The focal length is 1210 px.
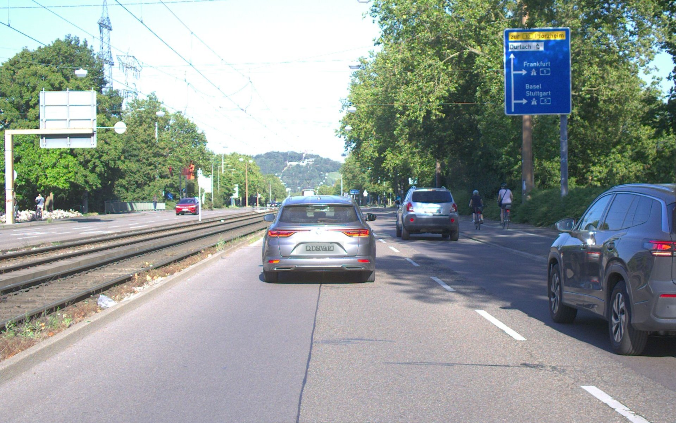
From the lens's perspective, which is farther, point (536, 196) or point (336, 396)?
point (536, 196)

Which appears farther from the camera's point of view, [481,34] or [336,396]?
[481,34]

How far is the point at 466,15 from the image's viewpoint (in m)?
60.8

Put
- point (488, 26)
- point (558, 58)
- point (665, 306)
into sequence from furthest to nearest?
point (488, 26) → point (558, 58) → point (665, 306)

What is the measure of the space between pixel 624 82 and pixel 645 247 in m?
48.6

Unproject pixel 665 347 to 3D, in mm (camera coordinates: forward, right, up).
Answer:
(10214, 2797, -1179)

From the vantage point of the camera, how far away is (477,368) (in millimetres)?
10556

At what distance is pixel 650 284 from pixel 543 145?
48733mm

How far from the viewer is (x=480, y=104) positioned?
69265mm

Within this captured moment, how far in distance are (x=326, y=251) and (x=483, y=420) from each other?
10.5 m

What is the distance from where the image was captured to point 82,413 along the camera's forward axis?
816cm

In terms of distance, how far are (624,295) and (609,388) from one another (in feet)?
7.11

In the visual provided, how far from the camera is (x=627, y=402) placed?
8.90m

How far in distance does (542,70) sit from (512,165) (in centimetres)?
1957

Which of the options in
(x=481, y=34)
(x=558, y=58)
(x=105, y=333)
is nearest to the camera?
(x=105, y=333)

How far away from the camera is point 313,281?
19.7m

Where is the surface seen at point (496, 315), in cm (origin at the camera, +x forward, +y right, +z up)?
(1495, 199, -133)

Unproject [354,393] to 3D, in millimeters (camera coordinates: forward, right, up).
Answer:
(9156, 143, -1406)

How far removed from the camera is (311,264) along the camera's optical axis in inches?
721

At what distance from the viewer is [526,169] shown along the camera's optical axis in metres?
67.3

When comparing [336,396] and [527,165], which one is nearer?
[336,396]

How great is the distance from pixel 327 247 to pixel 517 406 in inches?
394

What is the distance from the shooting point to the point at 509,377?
997cm
